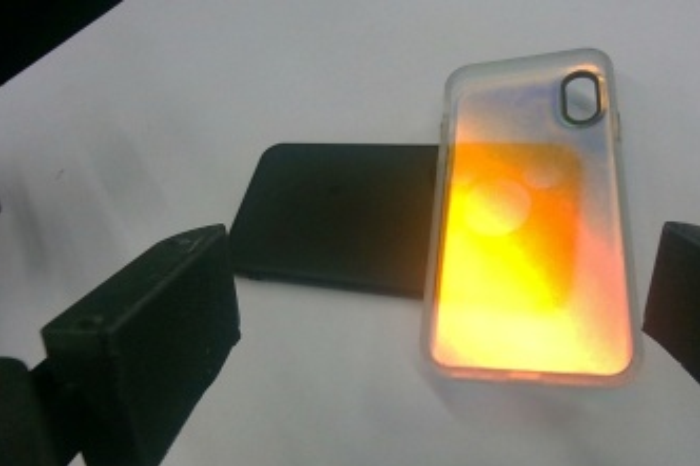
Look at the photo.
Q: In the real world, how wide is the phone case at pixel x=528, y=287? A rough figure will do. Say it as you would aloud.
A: eight centimetres
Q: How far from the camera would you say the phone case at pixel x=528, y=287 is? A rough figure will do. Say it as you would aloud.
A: eighteen centimetres
